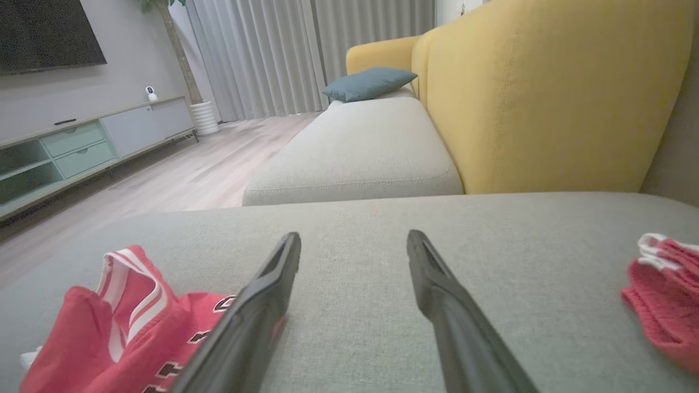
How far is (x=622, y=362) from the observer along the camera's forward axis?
18.2 cm

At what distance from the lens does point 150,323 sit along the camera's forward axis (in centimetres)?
19.9

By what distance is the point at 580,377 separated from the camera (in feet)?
0.588

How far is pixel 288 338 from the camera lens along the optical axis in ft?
0.779

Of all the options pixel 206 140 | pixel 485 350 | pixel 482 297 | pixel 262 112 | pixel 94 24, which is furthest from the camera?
pixel 262 112

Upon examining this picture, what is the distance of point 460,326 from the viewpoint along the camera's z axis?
2.70 inches

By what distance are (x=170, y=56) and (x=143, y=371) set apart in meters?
3.894

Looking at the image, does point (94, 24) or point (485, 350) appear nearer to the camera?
point (485, 350)

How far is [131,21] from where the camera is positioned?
2.515 meters

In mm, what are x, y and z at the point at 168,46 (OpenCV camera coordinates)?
(-2052, -1936, 2948)

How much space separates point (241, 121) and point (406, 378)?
423.4 cm

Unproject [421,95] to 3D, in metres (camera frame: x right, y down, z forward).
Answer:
(0.424, -0.725, 1.582)

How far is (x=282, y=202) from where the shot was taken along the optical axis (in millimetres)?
664

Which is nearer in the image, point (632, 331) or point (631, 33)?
point (632, 331)

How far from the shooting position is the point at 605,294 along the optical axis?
0.758 feet

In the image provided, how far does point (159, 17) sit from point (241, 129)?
4.609 feet

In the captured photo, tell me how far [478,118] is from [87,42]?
3141 mm

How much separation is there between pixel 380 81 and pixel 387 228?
150.2 centimetres

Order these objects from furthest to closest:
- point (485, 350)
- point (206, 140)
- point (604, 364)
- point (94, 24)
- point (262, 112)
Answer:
point (262, 112), point (206, 140), point (94, 24), point (604, 364), point (485, 350)

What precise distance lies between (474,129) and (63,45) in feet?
9.970

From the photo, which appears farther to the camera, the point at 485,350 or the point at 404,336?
the point at 404,336

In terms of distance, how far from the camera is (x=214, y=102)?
3.830m

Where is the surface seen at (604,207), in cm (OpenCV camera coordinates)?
(35.0, -1.4, 35.9)
